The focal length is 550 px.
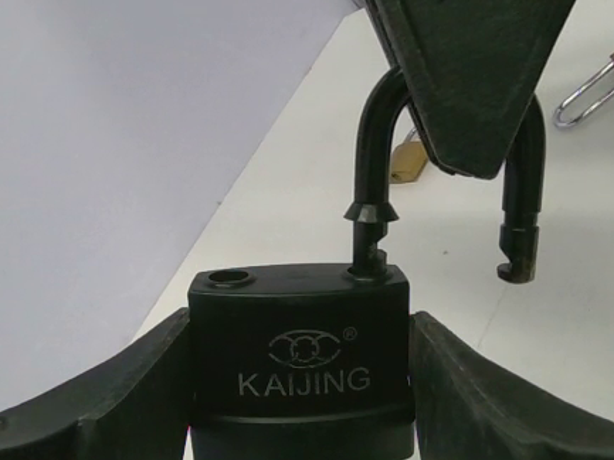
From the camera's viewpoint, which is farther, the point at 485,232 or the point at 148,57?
the point at 148,57

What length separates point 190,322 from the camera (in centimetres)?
12.7

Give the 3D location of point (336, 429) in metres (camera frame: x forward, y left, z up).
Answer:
(0.126, -0.007, -0.046)

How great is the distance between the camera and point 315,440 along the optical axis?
12.5cm

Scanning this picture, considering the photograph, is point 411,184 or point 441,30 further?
point 411,184

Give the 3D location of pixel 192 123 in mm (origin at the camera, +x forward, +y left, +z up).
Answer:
(672, 138, 128)

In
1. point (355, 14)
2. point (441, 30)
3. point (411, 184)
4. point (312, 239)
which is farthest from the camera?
point (355, 14)

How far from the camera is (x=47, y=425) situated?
73mm

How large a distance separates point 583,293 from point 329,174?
0.987 feet

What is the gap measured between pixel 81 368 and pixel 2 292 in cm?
11.9

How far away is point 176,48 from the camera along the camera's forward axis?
2.163 feet

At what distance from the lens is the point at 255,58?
2.342 ft

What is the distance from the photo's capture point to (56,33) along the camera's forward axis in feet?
1.936

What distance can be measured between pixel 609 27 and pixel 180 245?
1.615 ft

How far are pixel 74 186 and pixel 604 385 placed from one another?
21.57 inches

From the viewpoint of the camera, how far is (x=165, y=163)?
0.656 meters

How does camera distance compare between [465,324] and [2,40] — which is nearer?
[465,324]

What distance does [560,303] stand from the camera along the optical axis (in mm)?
264

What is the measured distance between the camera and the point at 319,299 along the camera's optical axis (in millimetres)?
123

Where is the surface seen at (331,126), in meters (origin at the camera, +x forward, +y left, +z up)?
(0.592, -0.026, 0.110)

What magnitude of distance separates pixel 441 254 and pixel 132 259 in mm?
410

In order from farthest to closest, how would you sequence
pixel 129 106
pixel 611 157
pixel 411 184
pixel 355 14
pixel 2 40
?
pixel 355 14
pixel 129 106
pixel 2 40
pixel 411 184
pixel 611 157

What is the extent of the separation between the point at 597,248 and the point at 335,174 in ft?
0.923
